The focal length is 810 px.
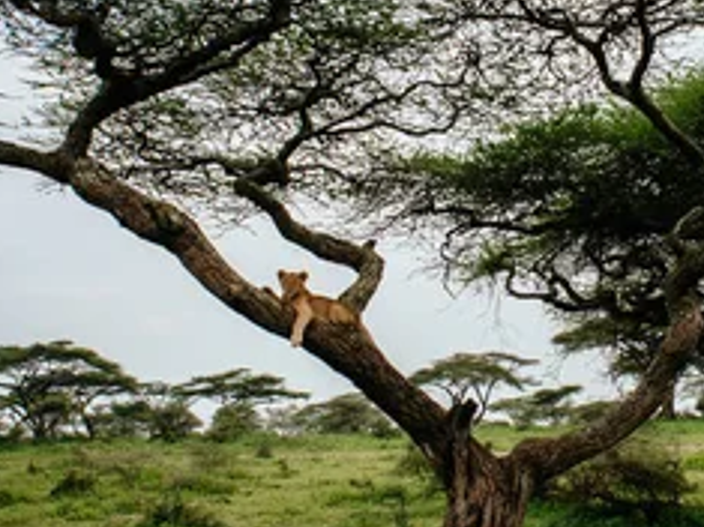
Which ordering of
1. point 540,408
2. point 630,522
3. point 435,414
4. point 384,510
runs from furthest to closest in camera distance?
point 540,408 > point 384,510 > point 630,522 > point 435,414

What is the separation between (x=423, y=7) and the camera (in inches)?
314

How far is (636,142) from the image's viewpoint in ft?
32.1

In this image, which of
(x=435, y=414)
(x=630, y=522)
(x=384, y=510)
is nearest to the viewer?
(x=435, y=414)

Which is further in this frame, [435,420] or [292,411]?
[292,411]

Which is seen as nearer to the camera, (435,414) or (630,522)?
(435,414)

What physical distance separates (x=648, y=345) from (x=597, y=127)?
514 cm

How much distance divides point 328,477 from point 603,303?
14.7 meters

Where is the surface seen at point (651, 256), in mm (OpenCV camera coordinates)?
(4560, -84, 11678)

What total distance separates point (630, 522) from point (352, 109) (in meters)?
7.75

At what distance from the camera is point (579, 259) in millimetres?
12169

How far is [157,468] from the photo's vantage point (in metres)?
25.4

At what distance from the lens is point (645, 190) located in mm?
10555

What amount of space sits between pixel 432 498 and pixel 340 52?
13.6 metres

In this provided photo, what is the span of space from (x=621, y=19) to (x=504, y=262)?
213 inches

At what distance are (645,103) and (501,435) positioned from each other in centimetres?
3032

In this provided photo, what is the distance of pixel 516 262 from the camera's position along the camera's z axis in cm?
1259

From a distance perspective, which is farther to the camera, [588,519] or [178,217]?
[588,519]

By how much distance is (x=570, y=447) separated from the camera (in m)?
7.31

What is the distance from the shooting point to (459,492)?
691cm

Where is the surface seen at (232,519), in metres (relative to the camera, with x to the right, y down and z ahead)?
(-2.17, 5.07, 17.95)

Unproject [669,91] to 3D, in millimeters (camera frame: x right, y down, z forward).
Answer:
(4084, -2199, 9646)

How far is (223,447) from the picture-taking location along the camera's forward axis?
109 feet
